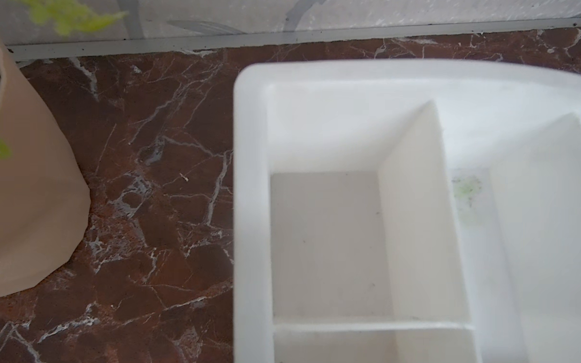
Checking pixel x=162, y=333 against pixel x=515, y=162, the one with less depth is pixel x=515, y=162.
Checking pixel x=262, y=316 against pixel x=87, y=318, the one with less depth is pixel x=262, y=316.
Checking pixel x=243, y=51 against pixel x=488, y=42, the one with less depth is pixel x=243, y=51.
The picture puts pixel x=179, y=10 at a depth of 40 cm.
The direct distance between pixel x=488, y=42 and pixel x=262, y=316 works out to 56 cm.
